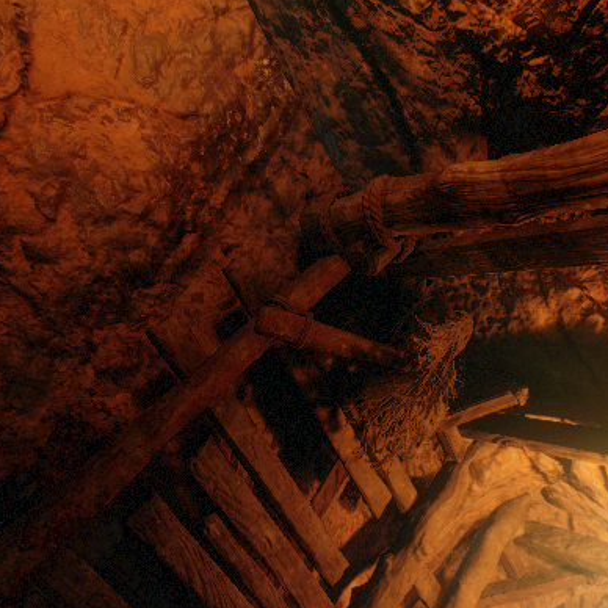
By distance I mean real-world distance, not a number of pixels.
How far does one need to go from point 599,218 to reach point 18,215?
140 inches

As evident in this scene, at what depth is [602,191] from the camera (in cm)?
242

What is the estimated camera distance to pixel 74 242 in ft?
10.8

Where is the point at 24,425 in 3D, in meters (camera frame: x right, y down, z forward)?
(-1.72, 0.75, 3.11)

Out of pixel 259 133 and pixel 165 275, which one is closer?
pixel 165 275

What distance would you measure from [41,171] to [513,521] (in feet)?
18.3

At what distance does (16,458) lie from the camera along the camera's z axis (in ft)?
10.3

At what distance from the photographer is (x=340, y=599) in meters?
4.64

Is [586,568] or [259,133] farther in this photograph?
[586,568]

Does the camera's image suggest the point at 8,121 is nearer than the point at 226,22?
Yes

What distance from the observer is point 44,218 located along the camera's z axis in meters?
3.16

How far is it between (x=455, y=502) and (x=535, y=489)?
4.61 ft

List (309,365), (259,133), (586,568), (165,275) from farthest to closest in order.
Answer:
(586,568) > (259,133) > (309,365) > (165,275)

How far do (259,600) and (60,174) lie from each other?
3.28 m

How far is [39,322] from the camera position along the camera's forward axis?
10.5 feet

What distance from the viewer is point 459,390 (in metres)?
4.99

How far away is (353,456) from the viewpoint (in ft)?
14.0

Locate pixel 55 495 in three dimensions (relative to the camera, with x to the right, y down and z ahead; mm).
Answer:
(-1367, 1063, 2766)

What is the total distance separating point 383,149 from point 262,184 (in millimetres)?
1053

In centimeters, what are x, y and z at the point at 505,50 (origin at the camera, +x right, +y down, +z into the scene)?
(120, -150, 300)

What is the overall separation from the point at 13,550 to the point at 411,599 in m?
4.23

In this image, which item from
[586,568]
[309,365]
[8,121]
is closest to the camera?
[8,121]

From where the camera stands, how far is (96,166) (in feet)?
11.1
